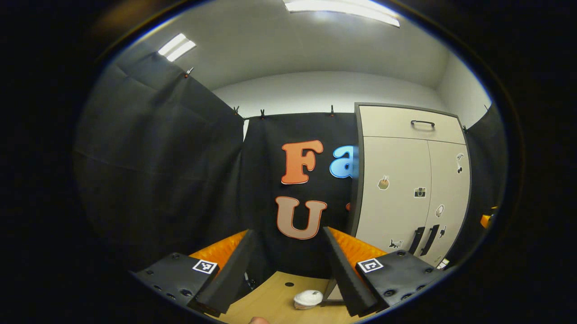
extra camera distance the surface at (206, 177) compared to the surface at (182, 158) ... 14.1 cm
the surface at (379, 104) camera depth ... 47.2 cm
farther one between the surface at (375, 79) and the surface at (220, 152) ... The surface at (375, 79)
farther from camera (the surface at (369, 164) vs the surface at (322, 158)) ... The surface at (322, 158)
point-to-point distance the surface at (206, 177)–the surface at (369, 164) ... 85.7 cm
